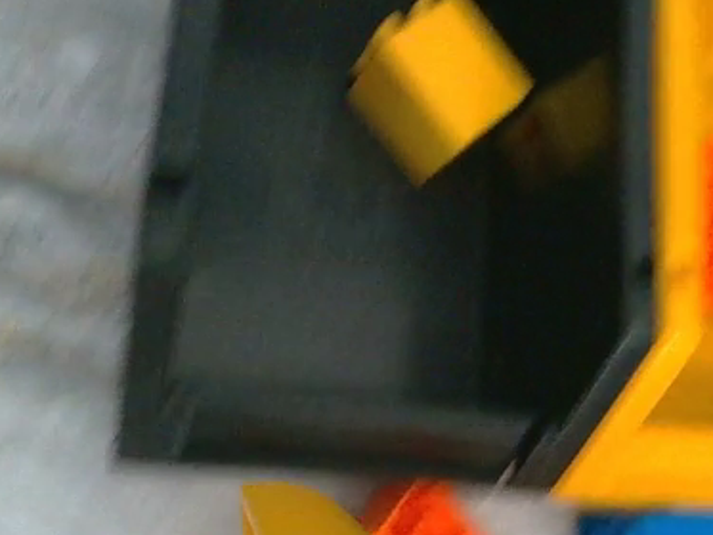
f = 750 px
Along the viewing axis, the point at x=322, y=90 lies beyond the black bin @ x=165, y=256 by ten centimetres.
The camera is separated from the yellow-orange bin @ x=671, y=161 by nineteen centimetres.
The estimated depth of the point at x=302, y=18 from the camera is twenty-five centimetres.
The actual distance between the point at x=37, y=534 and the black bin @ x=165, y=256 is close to ten centimetres.
